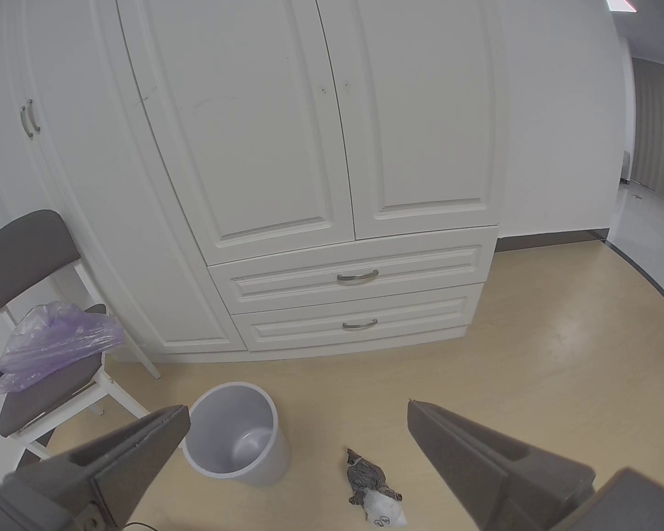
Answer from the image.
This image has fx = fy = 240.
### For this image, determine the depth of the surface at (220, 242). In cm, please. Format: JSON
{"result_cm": 55.8}

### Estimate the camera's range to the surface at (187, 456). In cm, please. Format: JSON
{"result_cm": 33.7}

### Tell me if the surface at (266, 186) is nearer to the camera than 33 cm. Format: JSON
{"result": false}

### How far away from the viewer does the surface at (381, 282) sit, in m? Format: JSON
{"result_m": 0.655}

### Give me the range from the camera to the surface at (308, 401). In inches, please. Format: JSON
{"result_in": 26.9}

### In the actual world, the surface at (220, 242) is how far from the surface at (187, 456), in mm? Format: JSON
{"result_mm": 505}

